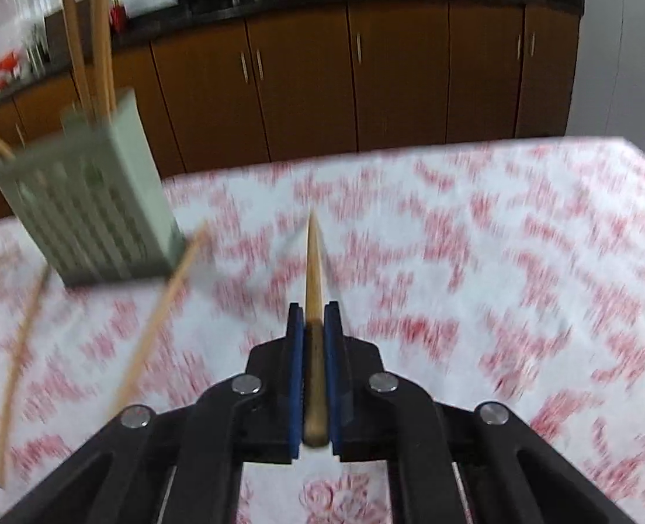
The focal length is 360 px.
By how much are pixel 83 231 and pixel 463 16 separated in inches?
58.02

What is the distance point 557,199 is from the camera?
31.1 centimetres

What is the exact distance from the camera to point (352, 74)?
4.071 ft

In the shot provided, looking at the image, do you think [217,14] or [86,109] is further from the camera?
[217,14]

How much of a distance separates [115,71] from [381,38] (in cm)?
104.1

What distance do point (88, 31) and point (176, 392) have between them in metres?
1.998

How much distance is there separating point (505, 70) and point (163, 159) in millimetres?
1543

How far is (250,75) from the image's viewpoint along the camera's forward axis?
1.195 m

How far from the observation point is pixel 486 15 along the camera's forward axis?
1.088 meters

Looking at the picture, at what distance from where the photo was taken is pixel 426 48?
118.4 cm

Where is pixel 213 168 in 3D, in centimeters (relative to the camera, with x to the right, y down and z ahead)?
(-46.7, -39.5, 145.1)

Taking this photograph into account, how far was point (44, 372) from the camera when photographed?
0.211m

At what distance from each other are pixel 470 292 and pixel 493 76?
1458mm

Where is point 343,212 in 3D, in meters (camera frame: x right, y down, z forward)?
(0.019, -0.045, 0.324)

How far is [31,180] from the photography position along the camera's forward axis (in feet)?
0.634

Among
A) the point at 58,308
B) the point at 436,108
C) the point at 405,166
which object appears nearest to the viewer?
the point at 58,308

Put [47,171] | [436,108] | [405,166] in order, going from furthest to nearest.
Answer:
[436,108] → [405,166] → [47,171]

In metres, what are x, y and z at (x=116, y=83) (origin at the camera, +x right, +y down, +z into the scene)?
(-0.812, -0.683, 1.110)

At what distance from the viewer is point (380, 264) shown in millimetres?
273

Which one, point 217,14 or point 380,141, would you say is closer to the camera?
point 217,14

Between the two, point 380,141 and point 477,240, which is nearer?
point 477,240

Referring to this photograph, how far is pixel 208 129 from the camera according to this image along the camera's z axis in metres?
1.326

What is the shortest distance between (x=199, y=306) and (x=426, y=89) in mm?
1386
